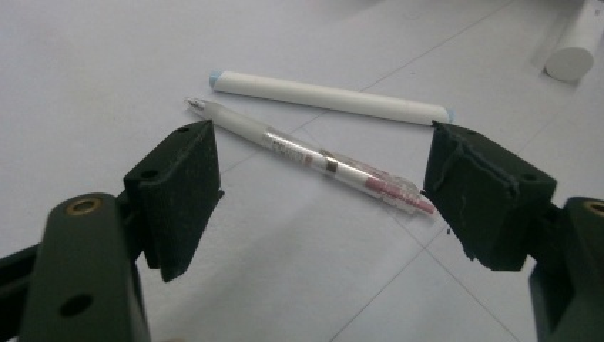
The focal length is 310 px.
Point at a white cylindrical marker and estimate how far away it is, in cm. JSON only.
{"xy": [378, 106], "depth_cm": 18.3}
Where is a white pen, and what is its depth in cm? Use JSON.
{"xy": [382, 185], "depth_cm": 15.5}
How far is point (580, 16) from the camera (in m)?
0.229
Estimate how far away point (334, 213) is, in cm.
15.4
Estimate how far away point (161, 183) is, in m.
0.072
